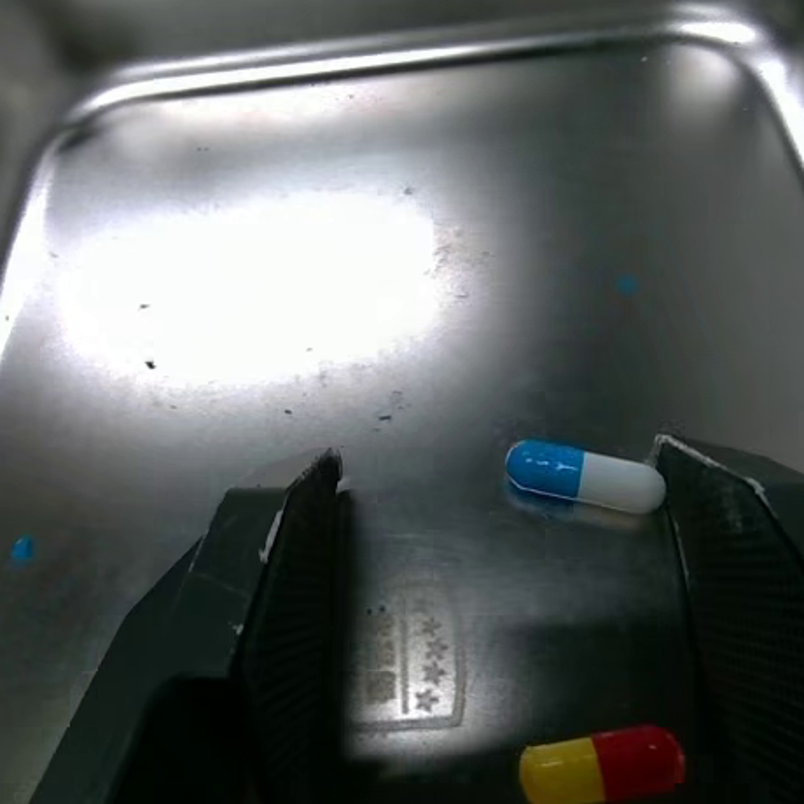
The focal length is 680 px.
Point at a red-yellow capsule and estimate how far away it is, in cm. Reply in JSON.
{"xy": [600, 768], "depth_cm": 8.1}
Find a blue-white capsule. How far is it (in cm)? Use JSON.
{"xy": [582, 476], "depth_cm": 9.9}
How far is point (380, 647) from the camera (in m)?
0.093
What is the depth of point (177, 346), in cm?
11.8
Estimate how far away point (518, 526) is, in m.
0.100
